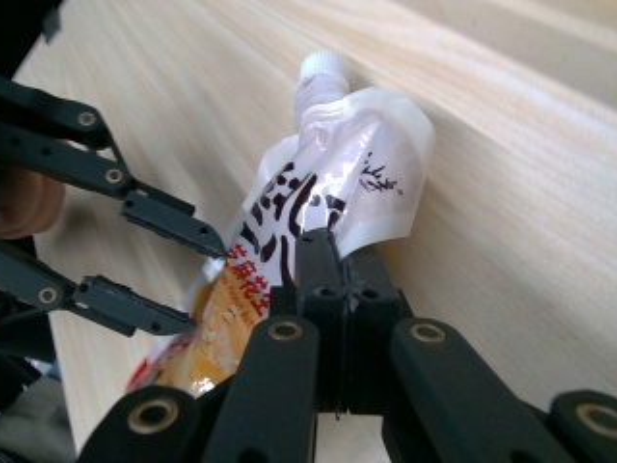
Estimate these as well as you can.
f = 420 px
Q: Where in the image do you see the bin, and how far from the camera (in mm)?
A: can't see any bin
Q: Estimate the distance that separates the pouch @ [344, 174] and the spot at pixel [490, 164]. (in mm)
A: 52 millimetres
